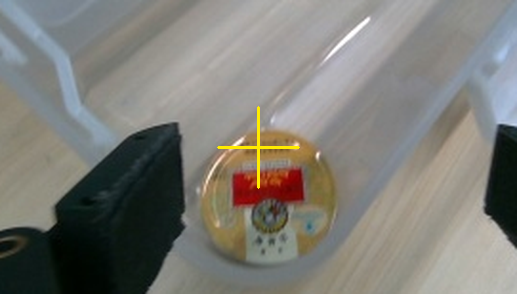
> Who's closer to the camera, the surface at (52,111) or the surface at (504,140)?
the surface at (504,140)
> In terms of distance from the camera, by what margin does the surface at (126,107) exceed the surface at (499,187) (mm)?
approx. 178 millimeters
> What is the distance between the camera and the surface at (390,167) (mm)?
approx. 240 millimeters
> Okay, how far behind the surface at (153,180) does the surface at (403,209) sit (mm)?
approx. 149 millimeters
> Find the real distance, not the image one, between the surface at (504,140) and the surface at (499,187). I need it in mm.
approx. 11 millimeters
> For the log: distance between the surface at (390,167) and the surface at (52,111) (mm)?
approx. 209 millimeters
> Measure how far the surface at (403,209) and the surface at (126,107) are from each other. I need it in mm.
approx. 178 millimeters
